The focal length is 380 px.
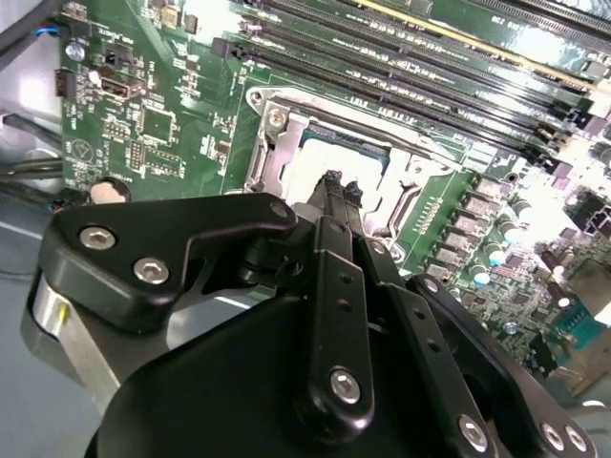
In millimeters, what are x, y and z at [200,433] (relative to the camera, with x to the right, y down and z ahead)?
(-14, 29, 53)

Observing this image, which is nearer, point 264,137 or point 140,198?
point 264,137

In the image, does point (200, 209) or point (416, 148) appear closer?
point (200, 209)

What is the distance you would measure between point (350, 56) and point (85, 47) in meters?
0.12

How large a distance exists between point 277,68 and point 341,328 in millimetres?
128

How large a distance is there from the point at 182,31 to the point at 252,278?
0.12 metres

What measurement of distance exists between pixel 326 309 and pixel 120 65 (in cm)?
16.1

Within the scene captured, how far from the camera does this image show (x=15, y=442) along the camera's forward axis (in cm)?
14.3

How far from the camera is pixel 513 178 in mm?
178

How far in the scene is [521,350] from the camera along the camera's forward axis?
22.8 centimetres

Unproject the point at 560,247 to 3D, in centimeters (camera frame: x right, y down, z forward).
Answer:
(13.1, 1.1, 19.2)

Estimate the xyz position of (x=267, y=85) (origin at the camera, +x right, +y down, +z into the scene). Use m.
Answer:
(-0.016, -0.064, 0.172)

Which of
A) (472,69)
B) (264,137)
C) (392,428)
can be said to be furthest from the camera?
(264,137)

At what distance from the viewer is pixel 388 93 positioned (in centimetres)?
16.4

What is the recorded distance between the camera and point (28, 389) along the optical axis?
0.16m

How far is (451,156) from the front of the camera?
176mm

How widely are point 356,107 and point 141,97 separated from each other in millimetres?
104

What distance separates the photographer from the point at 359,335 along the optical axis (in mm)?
75

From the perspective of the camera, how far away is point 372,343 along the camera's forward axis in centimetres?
8.8

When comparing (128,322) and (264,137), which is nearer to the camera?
(128,322)

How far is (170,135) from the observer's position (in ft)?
0.63

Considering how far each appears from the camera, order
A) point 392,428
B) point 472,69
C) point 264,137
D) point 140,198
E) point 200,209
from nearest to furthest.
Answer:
point 392,428
point 200,209
point 472,69
point 264,137
point 140,198

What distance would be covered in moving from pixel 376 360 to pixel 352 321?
12 mm
